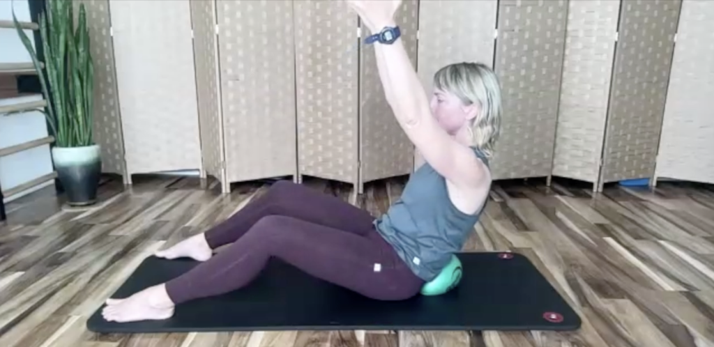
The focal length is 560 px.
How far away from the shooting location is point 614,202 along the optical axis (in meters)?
3.43

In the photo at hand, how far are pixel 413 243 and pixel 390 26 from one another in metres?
0.72

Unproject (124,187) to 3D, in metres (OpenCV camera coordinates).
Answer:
(-1.52, 0.09, 3.68)

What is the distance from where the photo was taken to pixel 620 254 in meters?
2.56

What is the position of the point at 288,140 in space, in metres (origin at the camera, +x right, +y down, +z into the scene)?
(-0.44, -0.21, 3.63)

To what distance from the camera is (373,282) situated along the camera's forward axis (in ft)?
5.98

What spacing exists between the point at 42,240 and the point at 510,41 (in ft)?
9.30

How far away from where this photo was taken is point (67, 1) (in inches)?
122

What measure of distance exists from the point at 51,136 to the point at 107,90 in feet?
1.54

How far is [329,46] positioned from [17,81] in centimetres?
182

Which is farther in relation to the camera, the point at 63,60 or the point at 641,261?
the point at 63,60

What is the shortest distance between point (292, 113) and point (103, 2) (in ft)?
4.40

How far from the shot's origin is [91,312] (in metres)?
1.96

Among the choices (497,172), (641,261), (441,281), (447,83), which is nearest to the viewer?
(447,83)

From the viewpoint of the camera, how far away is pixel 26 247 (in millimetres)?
2588

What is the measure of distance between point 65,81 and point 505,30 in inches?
102

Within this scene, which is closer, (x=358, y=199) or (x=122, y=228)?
(x=122, y=228)

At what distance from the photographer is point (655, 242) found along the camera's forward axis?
2.73 m

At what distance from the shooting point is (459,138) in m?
1.69

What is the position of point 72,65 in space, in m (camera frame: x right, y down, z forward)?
(-1.55, -0.59, 3.08)

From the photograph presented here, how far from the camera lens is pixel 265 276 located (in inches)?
84.8

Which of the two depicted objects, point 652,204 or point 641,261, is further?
point 652,204

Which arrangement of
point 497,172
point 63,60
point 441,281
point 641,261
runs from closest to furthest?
1. point 441,281
2. point 641,261
3. point 63,60
4. point 497,172
